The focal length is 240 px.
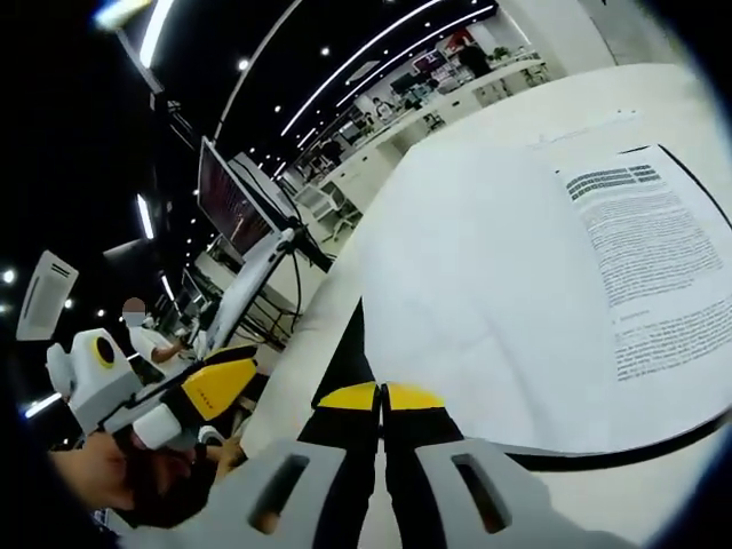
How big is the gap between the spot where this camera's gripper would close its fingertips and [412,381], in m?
0.074

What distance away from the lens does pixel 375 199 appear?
0.681 m

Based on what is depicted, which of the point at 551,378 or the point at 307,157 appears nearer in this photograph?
the point at 551,378

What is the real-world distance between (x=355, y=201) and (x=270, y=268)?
2587 mm

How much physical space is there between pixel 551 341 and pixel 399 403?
0.379 feet

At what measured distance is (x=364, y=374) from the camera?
239mm

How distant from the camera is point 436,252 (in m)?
0.298

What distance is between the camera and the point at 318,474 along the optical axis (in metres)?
0.044

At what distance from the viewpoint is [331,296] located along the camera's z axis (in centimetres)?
42.8

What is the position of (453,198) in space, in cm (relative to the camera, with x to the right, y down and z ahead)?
(12.8, -13.4, 36.6)

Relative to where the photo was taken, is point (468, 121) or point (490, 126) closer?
point (490, 126)

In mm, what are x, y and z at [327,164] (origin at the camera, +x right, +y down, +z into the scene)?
(-1010, -2462, 4640)

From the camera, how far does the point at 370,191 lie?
2.619 metres

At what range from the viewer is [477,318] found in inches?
7.37

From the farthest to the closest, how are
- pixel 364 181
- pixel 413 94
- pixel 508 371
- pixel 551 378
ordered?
pixel 413 94, pixel 364 181, pixel 508 371, pixel 551 378

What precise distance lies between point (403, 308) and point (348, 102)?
6.528 meters

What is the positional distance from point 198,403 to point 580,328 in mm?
240

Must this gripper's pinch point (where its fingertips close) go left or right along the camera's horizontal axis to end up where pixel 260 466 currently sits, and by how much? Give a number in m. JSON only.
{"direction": "left", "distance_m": 0.034}

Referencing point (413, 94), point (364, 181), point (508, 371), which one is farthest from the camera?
point (413, 94)

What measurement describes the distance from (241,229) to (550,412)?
1.844 ft

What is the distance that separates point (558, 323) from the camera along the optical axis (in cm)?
12.9

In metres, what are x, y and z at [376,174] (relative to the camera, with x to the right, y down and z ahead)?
(0.016, -1.130, 2.409)

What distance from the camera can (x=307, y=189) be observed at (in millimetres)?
2967

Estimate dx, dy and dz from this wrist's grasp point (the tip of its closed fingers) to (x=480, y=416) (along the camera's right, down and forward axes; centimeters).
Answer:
(6.5, 2.7, 0.3)

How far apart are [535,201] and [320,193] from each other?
307.4cm

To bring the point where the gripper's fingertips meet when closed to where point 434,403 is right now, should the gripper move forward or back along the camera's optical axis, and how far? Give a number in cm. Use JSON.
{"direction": "back", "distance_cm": 4.1}

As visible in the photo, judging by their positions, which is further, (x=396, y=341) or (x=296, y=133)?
(x=296, y=133)
